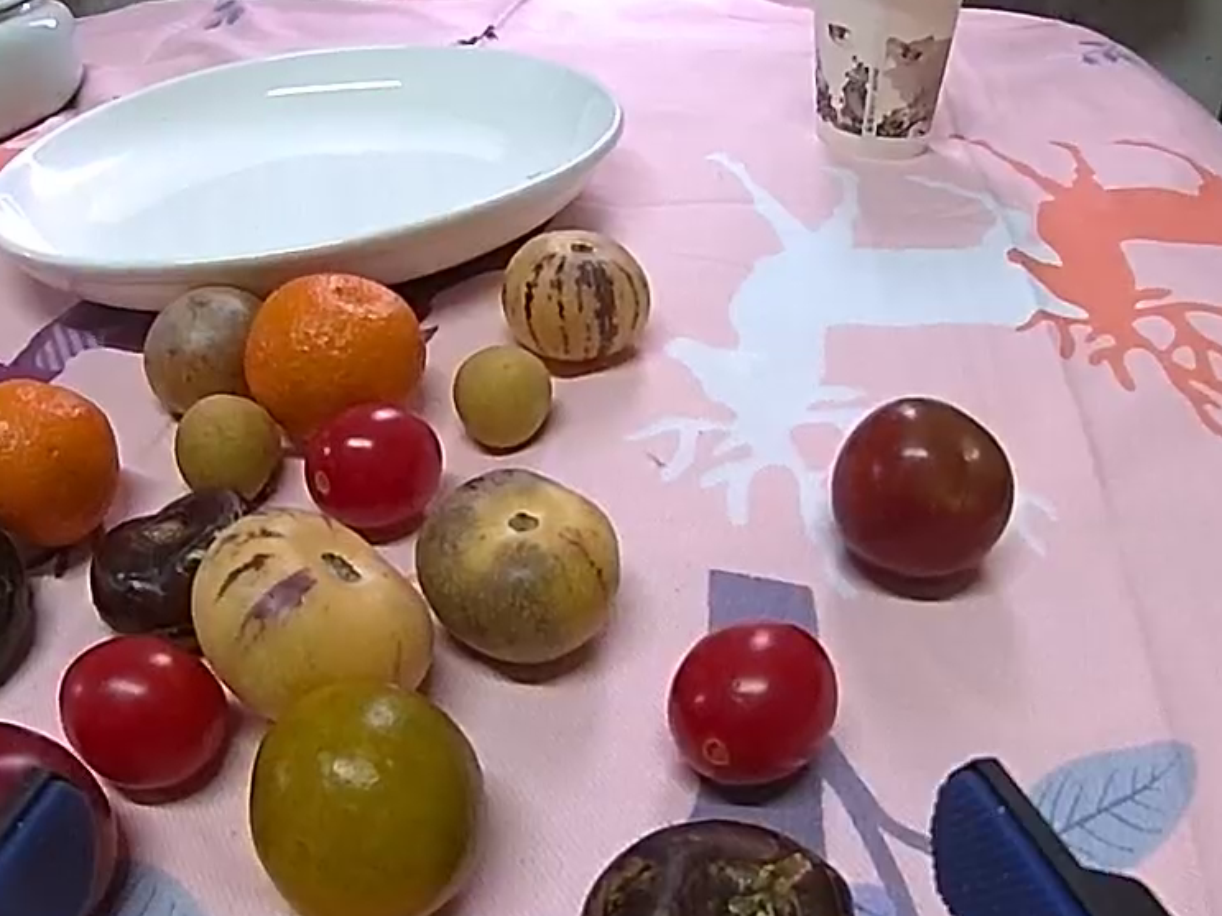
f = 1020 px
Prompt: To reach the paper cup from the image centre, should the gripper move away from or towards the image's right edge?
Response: towards

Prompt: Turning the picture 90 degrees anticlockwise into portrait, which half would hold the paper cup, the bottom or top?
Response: top

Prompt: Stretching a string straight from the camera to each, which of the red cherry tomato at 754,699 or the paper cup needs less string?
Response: the red cherry tomato

